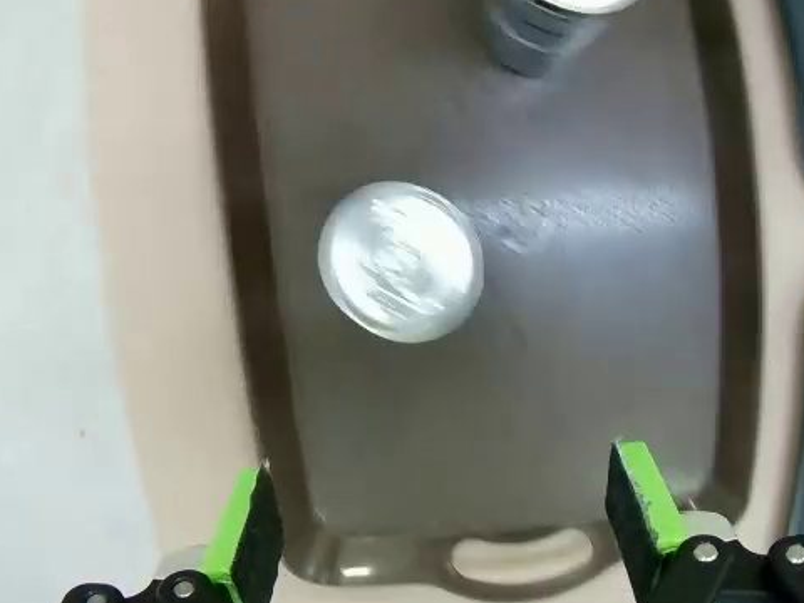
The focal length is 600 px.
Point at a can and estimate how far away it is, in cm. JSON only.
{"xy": [399, 250], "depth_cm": 20.4}
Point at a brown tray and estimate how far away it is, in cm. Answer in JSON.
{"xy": [600, 178], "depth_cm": 30.8}
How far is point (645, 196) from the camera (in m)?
0.309
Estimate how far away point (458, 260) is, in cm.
20.3
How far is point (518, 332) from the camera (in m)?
0.326
